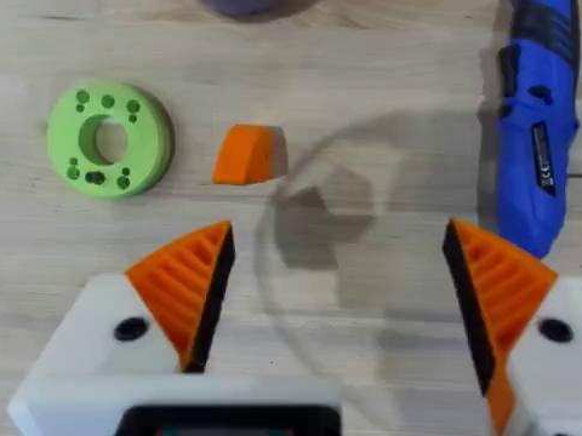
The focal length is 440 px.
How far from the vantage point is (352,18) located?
0.33m

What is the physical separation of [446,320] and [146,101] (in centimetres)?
28.8

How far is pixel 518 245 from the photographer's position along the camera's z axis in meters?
0.30

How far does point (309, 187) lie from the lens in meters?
0.35

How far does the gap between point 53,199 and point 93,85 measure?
0.334ft

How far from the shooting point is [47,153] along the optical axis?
376 millimetres

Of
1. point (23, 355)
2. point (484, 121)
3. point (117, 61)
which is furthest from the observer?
point (23, 355)

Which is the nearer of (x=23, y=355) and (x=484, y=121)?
(x=484, y=121)

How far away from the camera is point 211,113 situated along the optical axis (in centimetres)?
35.5

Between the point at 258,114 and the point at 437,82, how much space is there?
14.0cm

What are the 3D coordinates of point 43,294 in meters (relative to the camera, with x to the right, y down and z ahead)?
(-0.204, 0.064, 0.390)

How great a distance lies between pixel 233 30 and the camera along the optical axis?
34.6 cm

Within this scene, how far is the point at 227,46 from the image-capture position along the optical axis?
1.140 ft

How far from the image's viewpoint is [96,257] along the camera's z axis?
1.247 ft

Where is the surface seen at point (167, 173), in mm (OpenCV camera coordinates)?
(-97, -35, 364)

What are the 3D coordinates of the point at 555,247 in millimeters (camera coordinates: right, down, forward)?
(209, 24, 333)

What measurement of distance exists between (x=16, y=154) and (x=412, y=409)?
1.260 ft

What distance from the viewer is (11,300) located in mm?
394

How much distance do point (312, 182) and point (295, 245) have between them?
5.3 cm

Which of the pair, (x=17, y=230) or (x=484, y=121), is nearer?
(x=484, y=121)

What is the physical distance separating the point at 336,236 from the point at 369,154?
2.77 inches

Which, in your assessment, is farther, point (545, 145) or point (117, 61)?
point (117, 61)

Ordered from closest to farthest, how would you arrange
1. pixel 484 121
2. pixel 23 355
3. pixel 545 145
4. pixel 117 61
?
pixel 545 145 → pixel 484 121 → pixel 117 61 → pixel 23 355
